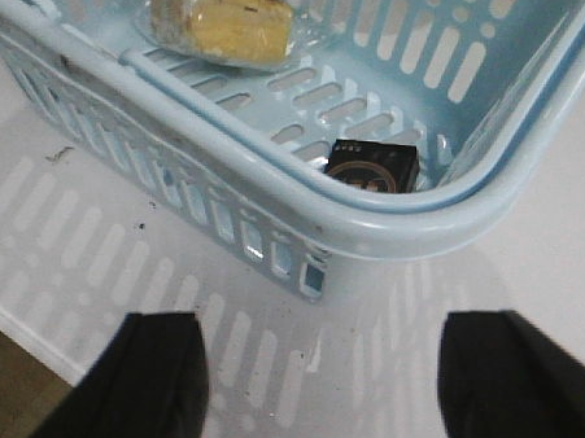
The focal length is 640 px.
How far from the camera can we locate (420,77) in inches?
16.69

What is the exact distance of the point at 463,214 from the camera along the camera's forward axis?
0.673 ft

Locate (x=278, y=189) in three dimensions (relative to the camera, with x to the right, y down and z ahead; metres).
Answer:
(-0.005, -0.010, 0.208)

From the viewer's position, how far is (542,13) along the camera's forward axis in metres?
0.326

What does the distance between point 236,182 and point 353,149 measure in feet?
0.613

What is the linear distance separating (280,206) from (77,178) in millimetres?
239

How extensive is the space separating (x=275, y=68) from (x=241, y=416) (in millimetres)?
227

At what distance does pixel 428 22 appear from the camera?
404 millimetres

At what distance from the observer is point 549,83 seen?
233 mm

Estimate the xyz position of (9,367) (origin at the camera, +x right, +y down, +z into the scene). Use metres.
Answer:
(-0.475, 0.248, 1.108)

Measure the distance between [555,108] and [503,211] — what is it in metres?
0.044

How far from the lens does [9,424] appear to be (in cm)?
106.9

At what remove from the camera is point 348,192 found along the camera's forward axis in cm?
20.5

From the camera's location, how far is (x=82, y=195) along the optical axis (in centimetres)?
40.5

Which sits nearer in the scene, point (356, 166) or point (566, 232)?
point (356, 166)

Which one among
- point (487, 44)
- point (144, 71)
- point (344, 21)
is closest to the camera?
point (144, 71)

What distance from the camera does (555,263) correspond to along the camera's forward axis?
1.343 feet

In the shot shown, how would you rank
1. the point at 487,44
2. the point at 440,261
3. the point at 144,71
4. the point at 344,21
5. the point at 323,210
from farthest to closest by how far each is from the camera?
1. the point at 344,21
2. the point at 440,261
3. the point at 487,44
4. the point at 144,71
5. the point at 323,210

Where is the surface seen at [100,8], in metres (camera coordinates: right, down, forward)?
(-0.130, -0.143, 0.433)

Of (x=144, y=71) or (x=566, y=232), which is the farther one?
(x=566, y=232)

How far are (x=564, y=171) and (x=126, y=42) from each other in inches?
12.59

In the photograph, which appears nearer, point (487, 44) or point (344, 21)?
point (487, 44)

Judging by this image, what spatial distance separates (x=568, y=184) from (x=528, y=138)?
24.0 centimetres
